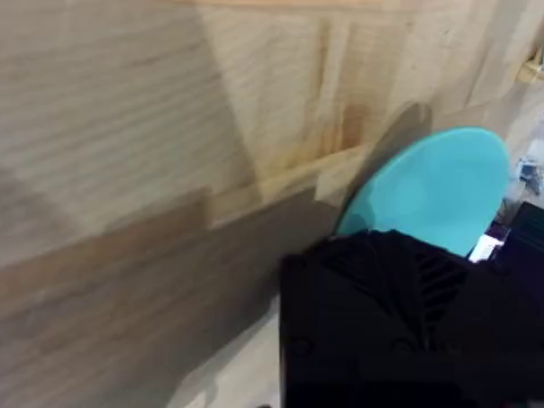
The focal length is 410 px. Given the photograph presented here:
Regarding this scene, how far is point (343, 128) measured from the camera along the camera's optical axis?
0.154 m

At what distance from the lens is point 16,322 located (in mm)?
80

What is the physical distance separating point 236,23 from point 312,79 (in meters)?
0.038

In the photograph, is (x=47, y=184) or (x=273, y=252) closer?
(x=47, y=184)

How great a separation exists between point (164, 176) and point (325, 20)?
0.063 meters

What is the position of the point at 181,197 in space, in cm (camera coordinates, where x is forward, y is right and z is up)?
(10.1, -2.2, 0.2)

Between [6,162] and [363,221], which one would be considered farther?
[363,221]

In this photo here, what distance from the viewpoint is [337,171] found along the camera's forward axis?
167 mm

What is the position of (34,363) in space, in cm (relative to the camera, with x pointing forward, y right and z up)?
(8.8, -5.1, -3.4)

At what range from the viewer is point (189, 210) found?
10.5 centimetres

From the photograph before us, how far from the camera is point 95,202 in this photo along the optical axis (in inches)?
3.21

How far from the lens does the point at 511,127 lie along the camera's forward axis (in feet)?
1.762

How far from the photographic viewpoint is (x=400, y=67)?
17.0 cm

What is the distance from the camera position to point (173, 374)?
138 millimetres

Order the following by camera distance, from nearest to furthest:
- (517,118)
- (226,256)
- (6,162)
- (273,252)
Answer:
(6,162) < (226,256) < (273,252) < (517,118)

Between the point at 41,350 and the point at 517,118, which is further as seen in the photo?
the point at 517,118

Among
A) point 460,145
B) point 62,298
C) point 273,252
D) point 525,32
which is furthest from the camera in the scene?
point 525,32

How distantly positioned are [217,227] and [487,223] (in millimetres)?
175

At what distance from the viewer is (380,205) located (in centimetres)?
20.0

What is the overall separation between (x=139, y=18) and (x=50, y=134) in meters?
0.025

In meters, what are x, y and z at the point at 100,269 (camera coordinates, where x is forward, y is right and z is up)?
(0.091, -0.038, -0.014)

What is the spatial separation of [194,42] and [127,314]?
0.222ft
